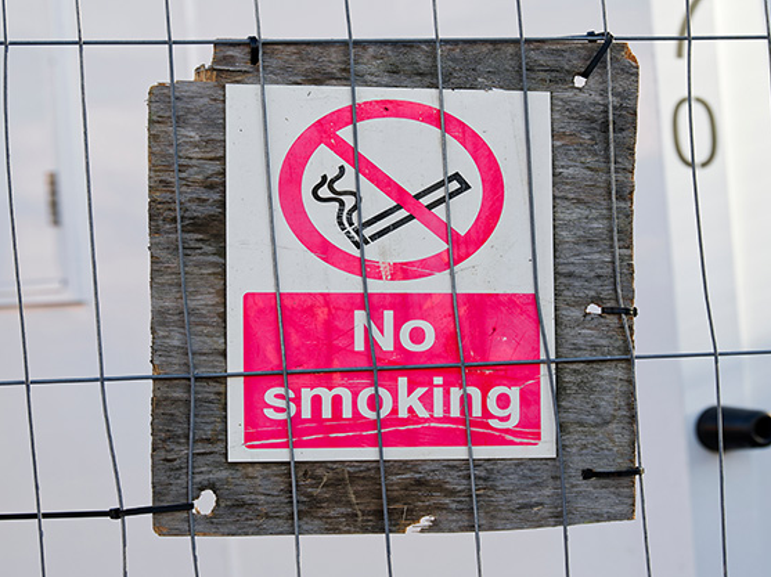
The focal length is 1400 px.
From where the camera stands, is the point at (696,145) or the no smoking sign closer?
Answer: The no smoking sign
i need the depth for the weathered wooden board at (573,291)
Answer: 0.687 meters
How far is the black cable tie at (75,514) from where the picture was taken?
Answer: 0.642 meters
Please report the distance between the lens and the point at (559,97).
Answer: 0.690 meters
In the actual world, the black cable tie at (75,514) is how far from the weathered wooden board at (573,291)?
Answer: 0.259 meters
